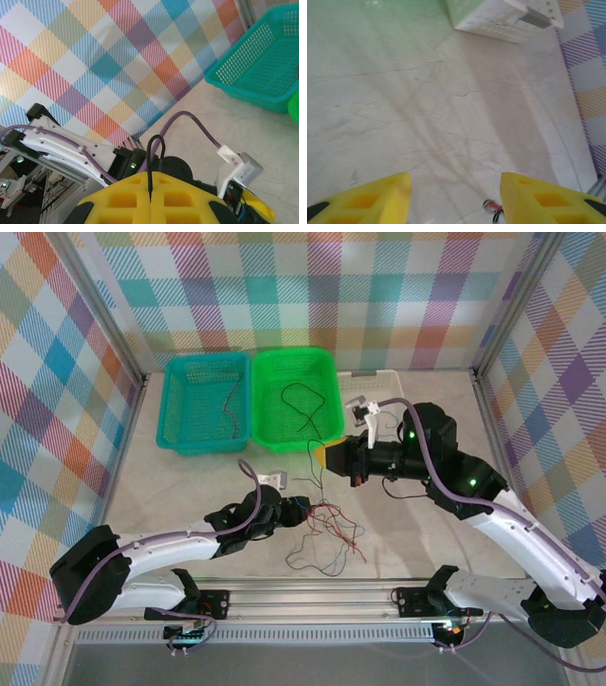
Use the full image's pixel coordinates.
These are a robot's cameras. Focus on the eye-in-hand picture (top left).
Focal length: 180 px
- So how far away from us is the spot at pixel (155, 13) in this picture?
A) 44.2 in B) 25.8 in
- B)
- So how far away from us is the spot at pixel (190, 38) in this picture?
A) 29.2 in B) 13.5 in C) 63.1 in D) 6.3 in
- A)
- So how far away from us is the spot at pixel (294, 157) in this picture?
A) 9.3 in B) 5.5 in C) 27.3 in D) 16.0 in
- D)
